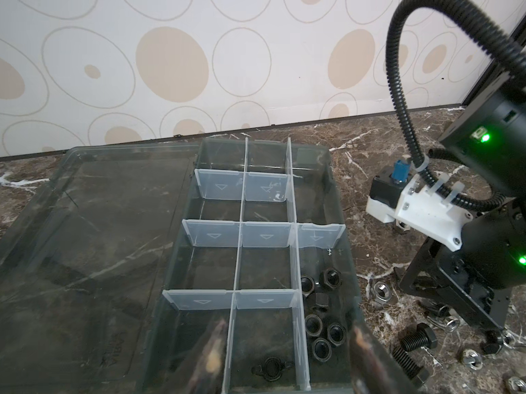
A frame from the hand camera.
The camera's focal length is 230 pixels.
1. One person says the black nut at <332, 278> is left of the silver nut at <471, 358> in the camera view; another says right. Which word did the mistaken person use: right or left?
right
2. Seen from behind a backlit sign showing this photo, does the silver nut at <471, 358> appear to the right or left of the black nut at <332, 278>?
left
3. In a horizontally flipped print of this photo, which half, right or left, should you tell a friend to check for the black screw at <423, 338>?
left
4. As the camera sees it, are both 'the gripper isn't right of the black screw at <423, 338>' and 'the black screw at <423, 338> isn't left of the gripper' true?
yes
